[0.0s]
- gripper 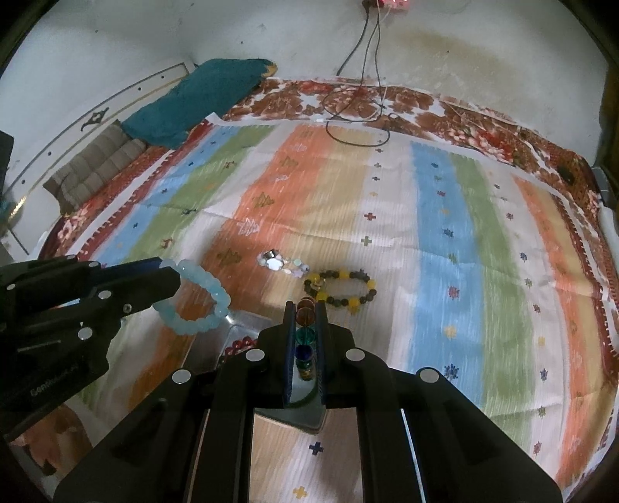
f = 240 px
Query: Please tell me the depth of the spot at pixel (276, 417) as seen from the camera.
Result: about 0.210 meters
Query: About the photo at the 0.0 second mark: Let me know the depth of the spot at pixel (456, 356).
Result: about 0.236 meters
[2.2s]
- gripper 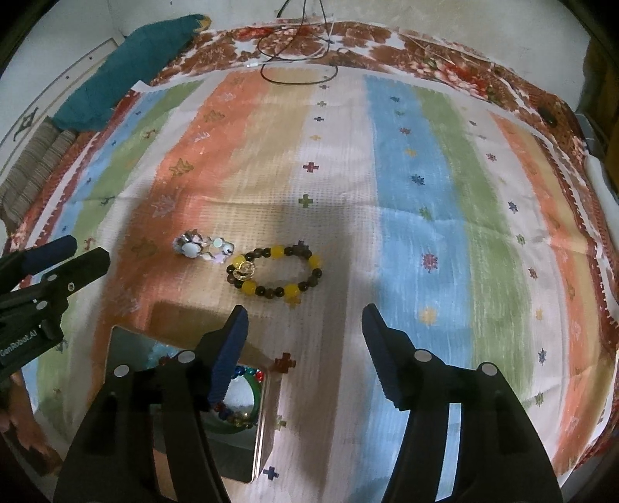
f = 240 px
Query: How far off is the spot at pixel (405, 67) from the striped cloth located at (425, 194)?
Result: about 0.474 meters
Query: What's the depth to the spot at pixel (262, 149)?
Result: about 0.310 meters
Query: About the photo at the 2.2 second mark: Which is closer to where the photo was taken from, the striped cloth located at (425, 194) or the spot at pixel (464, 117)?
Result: the striped cloth located at (425, 194)
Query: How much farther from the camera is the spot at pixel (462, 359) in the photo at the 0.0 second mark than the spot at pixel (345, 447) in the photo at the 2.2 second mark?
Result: 0.075 meters
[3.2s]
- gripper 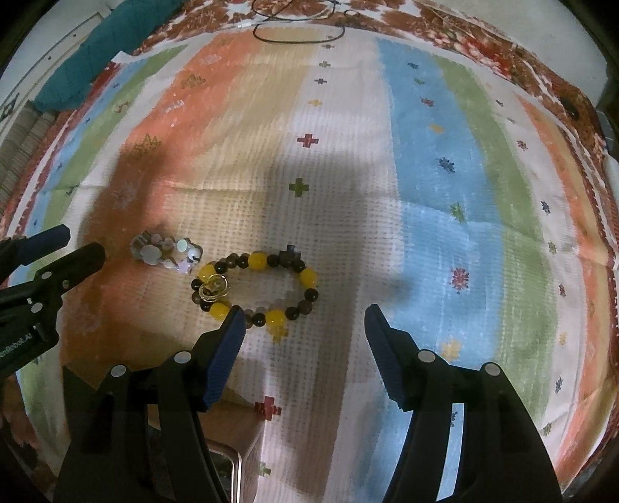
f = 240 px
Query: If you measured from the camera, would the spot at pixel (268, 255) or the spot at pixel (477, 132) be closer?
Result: the spot at pixel (268, 255)
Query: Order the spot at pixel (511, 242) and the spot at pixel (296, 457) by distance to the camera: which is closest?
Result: the spot at pixel (296, 457)
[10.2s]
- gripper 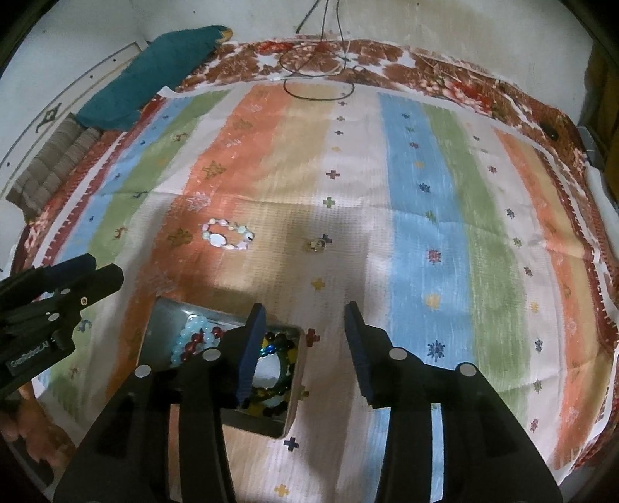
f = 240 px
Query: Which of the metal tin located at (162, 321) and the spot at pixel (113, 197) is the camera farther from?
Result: the spot at pixel (113, 197)
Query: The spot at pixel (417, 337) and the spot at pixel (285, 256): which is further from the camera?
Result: the spot at pixel (285, 256)
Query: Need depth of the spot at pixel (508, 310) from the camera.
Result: about 0.228 meters
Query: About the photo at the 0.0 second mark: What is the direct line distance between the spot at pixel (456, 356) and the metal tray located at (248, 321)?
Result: about 0.256 meters
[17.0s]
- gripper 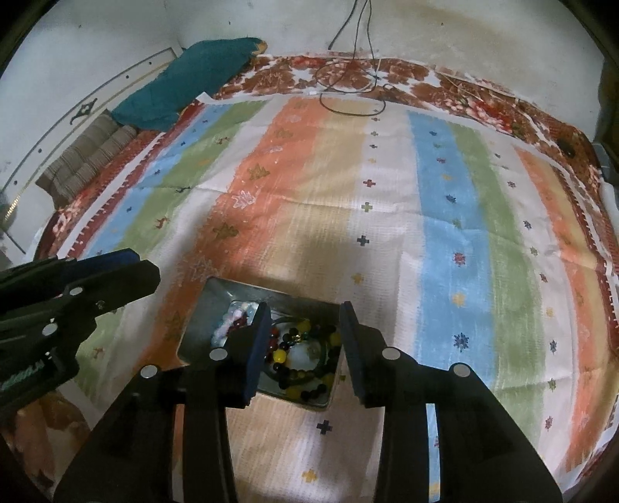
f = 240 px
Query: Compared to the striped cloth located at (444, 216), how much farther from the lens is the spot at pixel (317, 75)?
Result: about 0.319 meters
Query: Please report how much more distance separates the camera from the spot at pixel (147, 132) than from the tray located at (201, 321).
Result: about 0.366 meters
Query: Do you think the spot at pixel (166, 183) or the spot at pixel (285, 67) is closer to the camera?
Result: the spot at pixel (166, 183)
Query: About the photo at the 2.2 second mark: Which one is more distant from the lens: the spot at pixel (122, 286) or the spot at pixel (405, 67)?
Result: the spot at pixel (405, 67)
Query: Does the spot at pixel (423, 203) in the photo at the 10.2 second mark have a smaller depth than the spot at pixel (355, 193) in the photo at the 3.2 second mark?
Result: no
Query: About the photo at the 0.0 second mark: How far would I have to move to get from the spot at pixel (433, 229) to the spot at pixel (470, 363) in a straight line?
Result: about 0.225 meters
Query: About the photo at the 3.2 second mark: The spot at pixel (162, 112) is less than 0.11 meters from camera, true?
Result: no
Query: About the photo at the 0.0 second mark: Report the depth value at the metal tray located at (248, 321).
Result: about 0.241 meters
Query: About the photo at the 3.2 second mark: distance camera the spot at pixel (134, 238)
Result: about 0.177 meters
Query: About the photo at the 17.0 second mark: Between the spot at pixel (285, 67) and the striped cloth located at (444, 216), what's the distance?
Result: about 0.790 meters
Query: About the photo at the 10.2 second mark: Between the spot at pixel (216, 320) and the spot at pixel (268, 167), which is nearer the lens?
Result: the spot at pixel (216, 320)
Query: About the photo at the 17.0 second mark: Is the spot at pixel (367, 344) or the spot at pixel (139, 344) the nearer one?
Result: the spot at pixel (367, 344)
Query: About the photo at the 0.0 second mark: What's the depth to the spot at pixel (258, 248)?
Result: about 0.355 meters
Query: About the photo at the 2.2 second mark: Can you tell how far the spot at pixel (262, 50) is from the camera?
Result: about 0.478 meters
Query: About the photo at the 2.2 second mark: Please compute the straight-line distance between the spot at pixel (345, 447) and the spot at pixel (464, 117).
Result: about 0.598 meters
